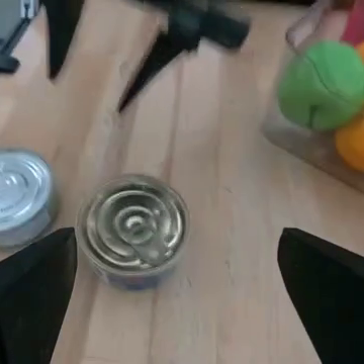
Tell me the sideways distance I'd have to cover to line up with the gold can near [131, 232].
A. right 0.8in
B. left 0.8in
B. left 0.8in
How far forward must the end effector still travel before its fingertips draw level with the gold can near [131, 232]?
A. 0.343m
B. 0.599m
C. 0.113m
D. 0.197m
C. 0.113m
